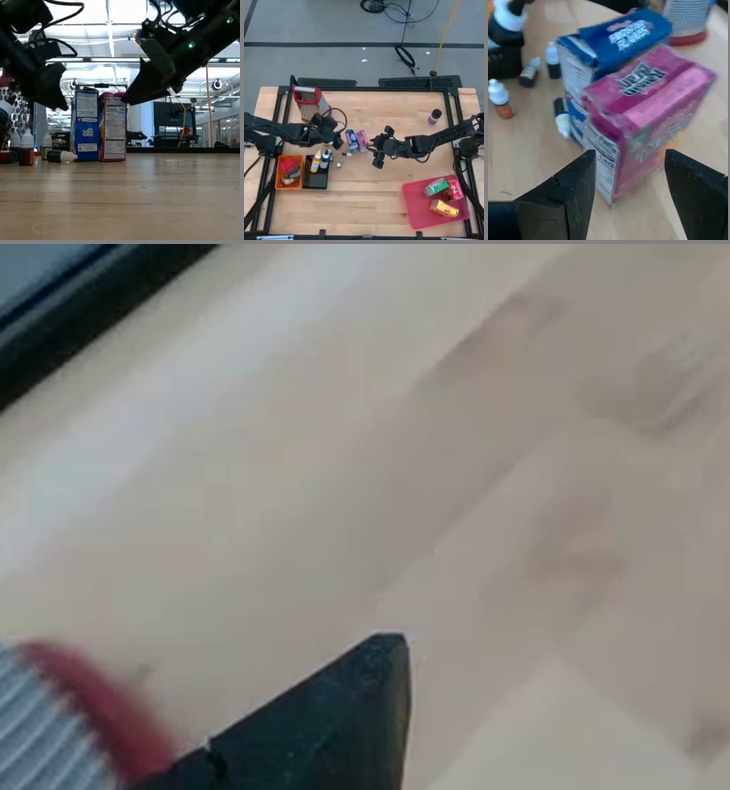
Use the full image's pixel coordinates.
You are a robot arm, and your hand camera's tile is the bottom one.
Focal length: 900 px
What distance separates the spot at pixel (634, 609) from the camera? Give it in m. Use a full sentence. The estimated depth of the spot at pixel (634, 609) from the camera is 0.22 m.
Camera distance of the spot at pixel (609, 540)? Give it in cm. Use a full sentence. The spot at pixel (609, 540) has a depth from the camera of 23 cm.
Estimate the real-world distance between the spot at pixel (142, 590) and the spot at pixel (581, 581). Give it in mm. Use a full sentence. The actual distance between the spot at pixel (142, 590) and the spot at pixel (581, 581) is close to 125 mm.
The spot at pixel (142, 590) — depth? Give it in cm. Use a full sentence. The distance between the lens and the spot at pixel (142, 590) is 27 cm.
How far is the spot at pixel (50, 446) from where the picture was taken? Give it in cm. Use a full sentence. The estimated depth of the spot at pixel (50, 446) from the camera is 31 cm.
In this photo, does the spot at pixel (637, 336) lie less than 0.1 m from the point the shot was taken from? No.
